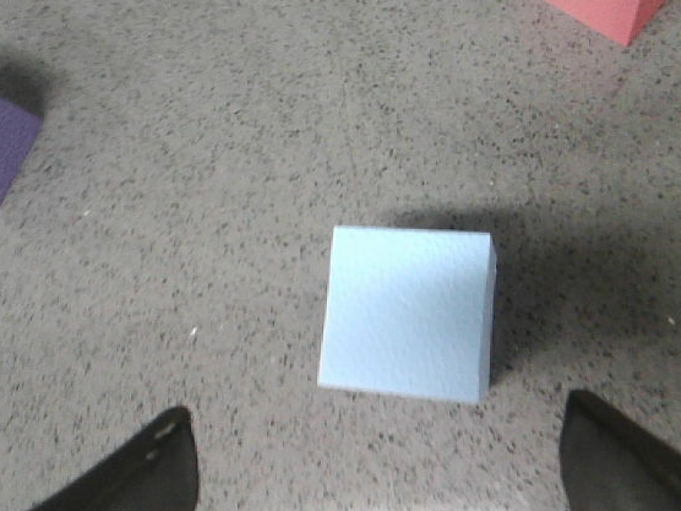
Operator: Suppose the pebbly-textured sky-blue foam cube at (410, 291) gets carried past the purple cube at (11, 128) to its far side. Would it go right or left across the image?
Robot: Left
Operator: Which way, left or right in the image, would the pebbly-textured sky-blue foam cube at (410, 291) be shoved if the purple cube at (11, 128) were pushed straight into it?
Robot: Right
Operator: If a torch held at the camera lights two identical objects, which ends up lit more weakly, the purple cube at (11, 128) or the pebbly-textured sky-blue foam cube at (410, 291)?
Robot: The purple cube
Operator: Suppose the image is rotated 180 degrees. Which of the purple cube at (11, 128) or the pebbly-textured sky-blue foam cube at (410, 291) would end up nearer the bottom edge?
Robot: The purple cube
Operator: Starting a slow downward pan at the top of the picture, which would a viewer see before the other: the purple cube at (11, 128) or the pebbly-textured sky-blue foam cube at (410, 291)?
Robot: The purple cube
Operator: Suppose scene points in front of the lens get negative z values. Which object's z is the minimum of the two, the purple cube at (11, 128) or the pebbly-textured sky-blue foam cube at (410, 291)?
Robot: The purple cube
